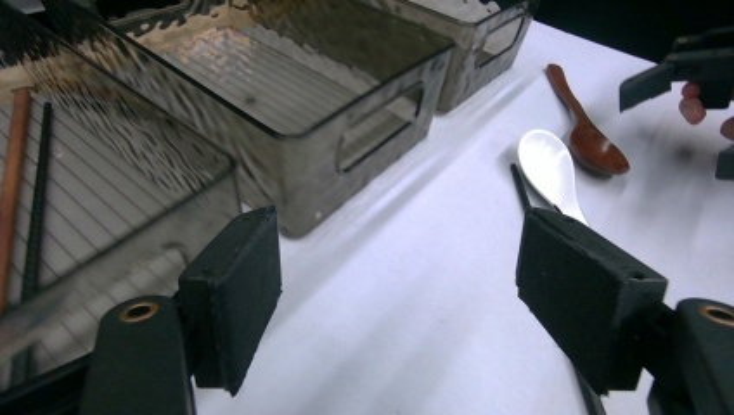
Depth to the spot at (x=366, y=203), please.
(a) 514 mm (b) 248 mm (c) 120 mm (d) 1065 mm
b
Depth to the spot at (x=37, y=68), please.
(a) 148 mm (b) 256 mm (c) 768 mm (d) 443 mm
b
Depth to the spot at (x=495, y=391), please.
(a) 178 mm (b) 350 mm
a
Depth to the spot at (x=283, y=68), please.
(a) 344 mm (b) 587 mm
a
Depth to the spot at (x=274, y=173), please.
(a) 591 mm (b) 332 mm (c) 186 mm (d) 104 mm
c
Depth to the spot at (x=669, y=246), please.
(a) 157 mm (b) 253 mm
b
